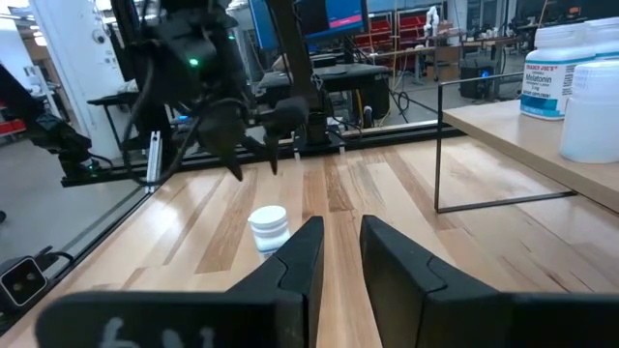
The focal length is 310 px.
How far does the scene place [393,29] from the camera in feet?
11.794

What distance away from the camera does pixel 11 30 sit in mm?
2912

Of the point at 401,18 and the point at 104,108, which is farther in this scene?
the point at 401,18

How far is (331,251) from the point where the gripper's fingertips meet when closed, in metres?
0.297

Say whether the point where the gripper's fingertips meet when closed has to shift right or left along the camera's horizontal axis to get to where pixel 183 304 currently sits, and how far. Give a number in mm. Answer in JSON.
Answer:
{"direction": "left", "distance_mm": 25}

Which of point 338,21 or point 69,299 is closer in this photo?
point 69,299

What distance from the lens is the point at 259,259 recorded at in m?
0.400

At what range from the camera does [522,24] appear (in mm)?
3366

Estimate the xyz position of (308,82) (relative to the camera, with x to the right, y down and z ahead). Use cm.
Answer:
(-1.4, -19.5, 64.9)

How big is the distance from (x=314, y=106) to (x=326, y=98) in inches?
1.83

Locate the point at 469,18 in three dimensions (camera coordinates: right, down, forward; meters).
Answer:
(1.786, -1.830, 3.601)

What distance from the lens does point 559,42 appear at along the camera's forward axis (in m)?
0.275

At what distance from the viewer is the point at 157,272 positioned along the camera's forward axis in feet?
1.321

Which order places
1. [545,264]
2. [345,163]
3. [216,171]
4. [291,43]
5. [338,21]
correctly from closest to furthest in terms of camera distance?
[545,264]
[291,43]
[345,163]
[216,171]
[338,21]

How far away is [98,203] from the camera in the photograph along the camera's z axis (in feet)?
2.162

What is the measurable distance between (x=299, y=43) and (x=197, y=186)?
360 millimetres

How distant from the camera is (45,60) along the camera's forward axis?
307.0cm

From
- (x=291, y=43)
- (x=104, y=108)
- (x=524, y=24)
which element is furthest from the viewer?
(x=524, y=24)

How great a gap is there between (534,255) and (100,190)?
84.0cm

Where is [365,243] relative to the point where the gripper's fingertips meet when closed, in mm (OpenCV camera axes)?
(6, 3, -4)

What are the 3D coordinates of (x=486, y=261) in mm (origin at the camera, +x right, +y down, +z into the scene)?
(188, 92, 344)

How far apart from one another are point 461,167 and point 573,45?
32.1 centimetres

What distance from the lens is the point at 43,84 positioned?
10.088 ft

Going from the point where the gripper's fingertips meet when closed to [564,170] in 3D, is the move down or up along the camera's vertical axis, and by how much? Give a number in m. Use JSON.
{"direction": "up", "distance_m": 0.023}

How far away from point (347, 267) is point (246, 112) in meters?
0.218

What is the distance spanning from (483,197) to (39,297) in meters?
0.604

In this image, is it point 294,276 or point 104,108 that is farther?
point 104,108
